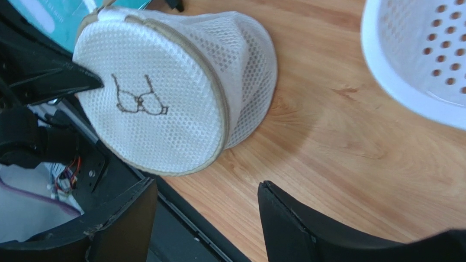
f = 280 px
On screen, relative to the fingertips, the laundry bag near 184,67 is higher.
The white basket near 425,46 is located 9.1 inches from the end effector's fingertips.
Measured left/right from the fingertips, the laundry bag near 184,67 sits 0.6 inches left.
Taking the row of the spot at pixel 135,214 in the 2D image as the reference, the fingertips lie above it.
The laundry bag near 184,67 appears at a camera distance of 8.0 inches.
